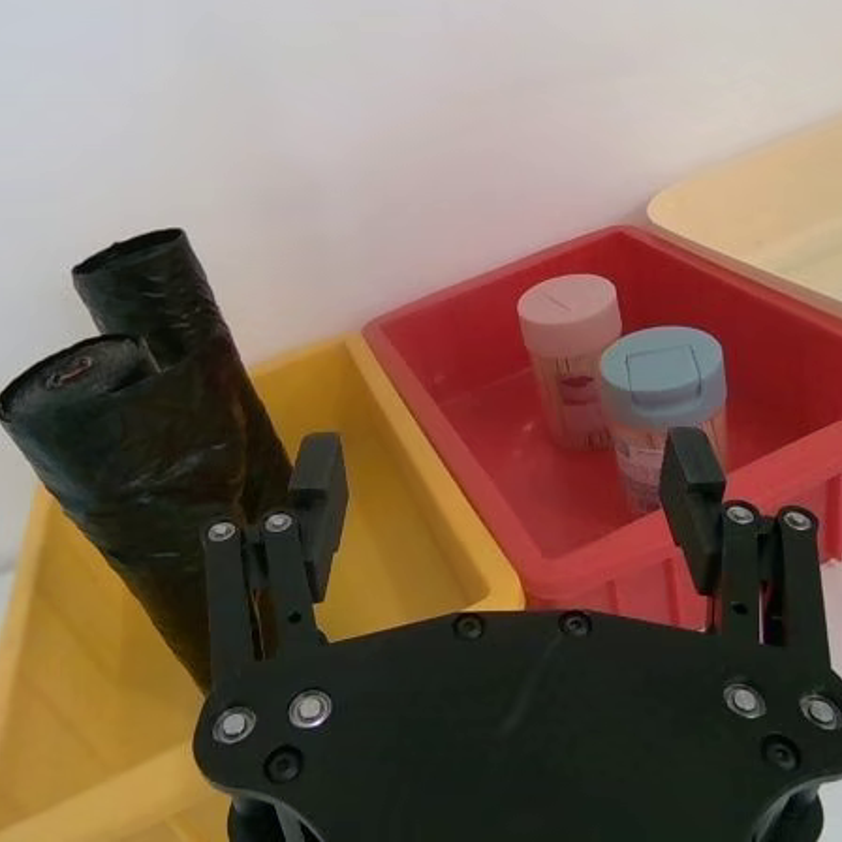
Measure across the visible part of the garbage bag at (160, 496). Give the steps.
Physical size: about 5.9 cm
Edges: (96, 545), (246, 432)
Size in pixels = sqrt((246 - 96)^2 + (545 - 432)^2) = 188 px
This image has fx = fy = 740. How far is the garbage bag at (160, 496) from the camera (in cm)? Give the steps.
Depth = focal length * physical size / size in pixels = 740 * 5.9 / 188 = 23.2 cm
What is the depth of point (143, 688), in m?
0.337
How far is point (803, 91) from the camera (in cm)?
52.4
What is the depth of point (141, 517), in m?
0.235
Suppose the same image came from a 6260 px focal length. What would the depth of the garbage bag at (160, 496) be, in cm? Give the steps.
Depth = focal length * physical size / size in pixels = 6260 * 5.9 / 188 = 196.5 cm
